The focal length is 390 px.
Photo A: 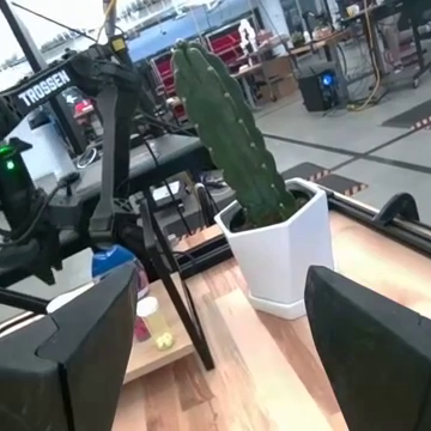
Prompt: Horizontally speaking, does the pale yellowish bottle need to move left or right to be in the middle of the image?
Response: right

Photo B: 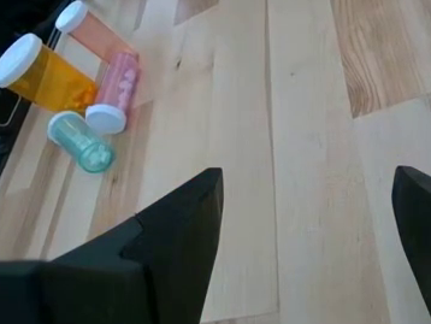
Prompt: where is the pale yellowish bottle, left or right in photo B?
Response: left

